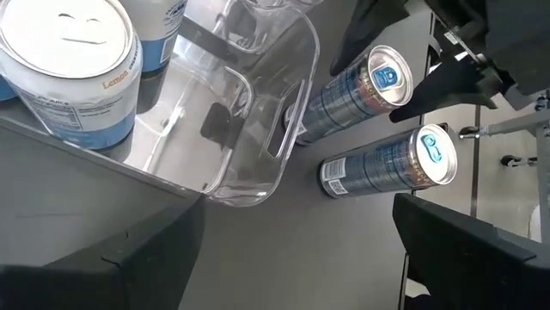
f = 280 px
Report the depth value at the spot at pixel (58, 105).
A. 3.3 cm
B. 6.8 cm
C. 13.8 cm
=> C
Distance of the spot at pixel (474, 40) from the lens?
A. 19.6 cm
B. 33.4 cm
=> A
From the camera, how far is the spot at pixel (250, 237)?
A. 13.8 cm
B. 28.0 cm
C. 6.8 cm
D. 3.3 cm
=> B
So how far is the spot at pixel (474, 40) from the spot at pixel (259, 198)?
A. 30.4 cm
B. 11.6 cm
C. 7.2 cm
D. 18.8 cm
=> D
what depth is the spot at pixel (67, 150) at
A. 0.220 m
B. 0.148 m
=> A
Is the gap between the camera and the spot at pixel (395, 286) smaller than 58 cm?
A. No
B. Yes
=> B
